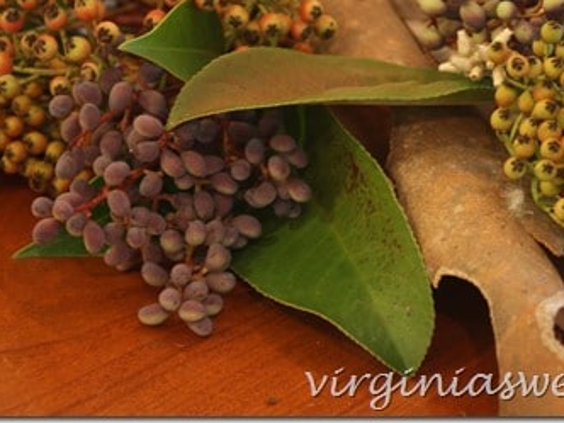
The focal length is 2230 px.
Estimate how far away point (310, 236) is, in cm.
56.9
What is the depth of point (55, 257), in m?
0.589
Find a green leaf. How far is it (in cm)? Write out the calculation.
Pixel: (315, 82)
Edges: (186, 85), (488, 85)
Span in the image = 488 - 186 = 302 px
Physical span ≈ 7.6 cm
Distance = focal length · physical span / span in the image = 2230 · 7.6 / 302 = 56.1 cm
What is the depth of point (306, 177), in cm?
58.4
